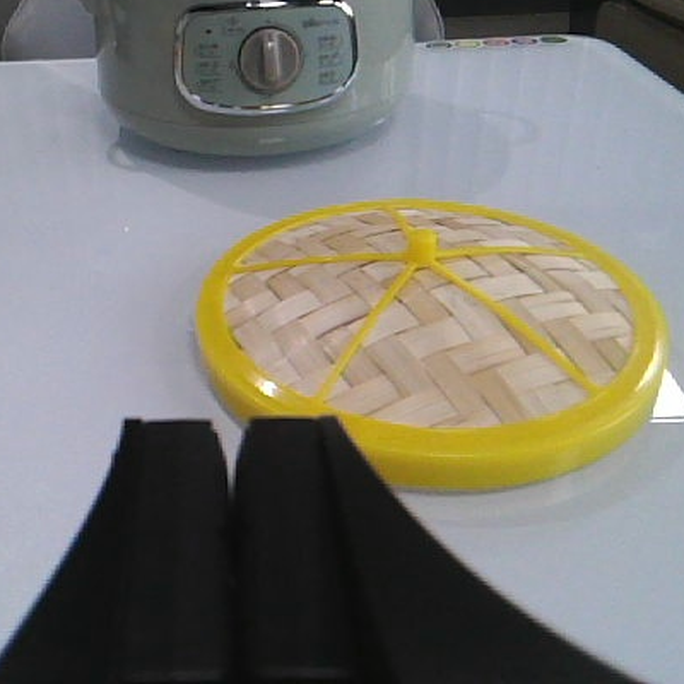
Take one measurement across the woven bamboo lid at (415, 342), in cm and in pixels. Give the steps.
Physical size ≈ 20.6 cm
Edges: (196, 326), (663, 362)
Size in the image = √((663 − 196)² + (362 − 326)²) = 468 px
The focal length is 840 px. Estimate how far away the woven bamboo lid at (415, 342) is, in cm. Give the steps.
Distance = focal length × physical size ÷ size in the image = 840 × 20.6 ÷ 468 = 37.0 cm
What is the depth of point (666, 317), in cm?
42.6
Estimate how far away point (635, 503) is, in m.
0.323
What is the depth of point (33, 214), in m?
0.560
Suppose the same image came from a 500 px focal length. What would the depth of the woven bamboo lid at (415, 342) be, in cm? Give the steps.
Distance = focal length × physical size ÷ size in the image = 500 × 20.6 ÷ 468 = 22.0 cm
